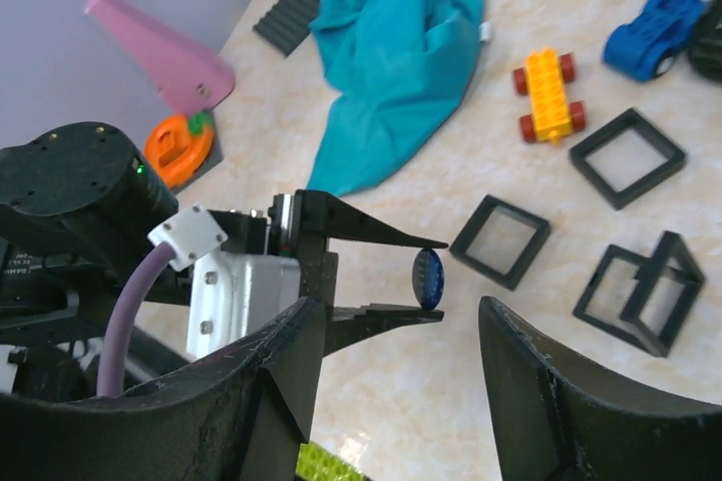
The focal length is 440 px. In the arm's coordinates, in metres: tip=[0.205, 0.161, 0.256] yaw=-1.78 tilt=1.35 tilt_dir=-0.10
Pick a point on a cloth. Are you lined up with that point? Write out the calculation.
Cloth: at (398, 47)
Spot straight below the gripper: (528, 392)
Error right in the picture ~ -0.088 m
Error up in the picture ~ 0.367 m
Picture right, in the arm's axes = (cos(yaw), sin(yaw)) = (cos(-1.78), sin(-1.78)) = (-0.208, -0.978)
Picture up, in the arm's axes = (-sin(yaw), cos(yaw)) = (0.978, -0.208)
Move = error right * picture right + error up * picture up = -0.088 * (-0.208, -0.978) + 0.367 * (0.978, -0.208) = (0.377, 0.010) m
Goal = tip + move = (0.205, 0.161) + (0.377, 0.010) = (0.582, 0.171) m
Distance to move = sqrt(0.377**2 + 0.010**2) = 0.377 m
Lined up (within 0.02 m)? 0.377 >= 0.02, so no
